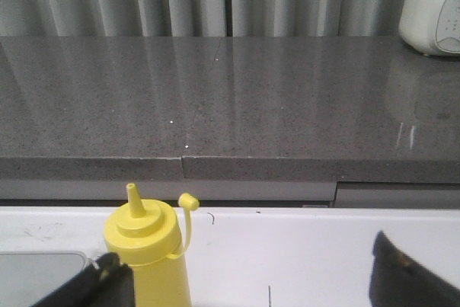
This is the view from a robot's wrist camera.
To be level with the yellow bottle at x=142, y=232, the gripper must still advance 16.0 cm.
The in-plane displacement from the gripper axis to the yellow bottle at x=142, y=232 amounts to 8.1 cm to the left and 7.5 cm down.
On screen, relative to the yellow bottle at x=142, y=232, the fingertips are lower.
